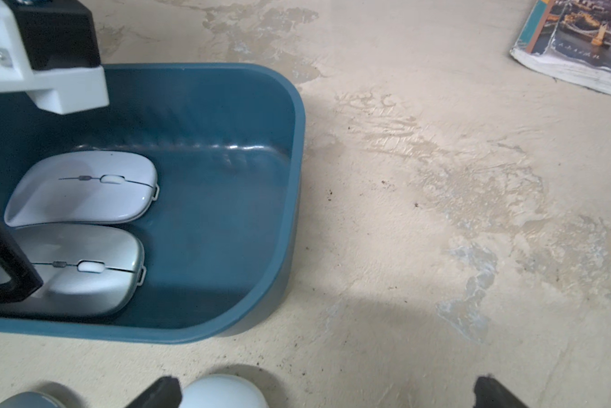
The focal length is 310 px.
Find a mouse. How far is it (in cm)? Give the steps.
Position in the image: (97, 186)
Endpoints: (14, 190), (157, 185)
Size in the image = sqrt((157 - 14)**2 + (190 - 185)**2) = 143 px
Physical size ~ 10.9 cm
Distance = focal length * physical size / size in the image = 310 * 10.9 / 143 = 23.6 cm
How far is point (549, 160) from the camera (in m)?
0.232
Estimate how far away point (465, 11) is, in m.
0.316
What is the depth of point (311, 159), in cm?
24.9
